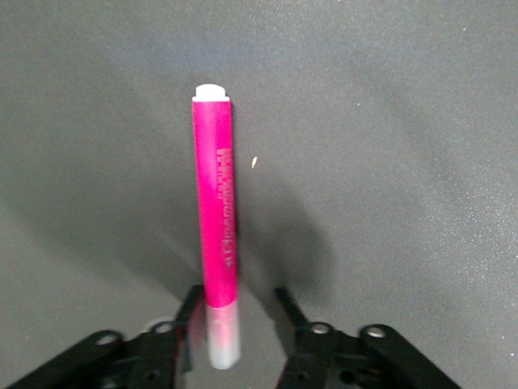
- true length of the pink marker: 137 millimeters.
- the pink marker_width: 15 millimeters.
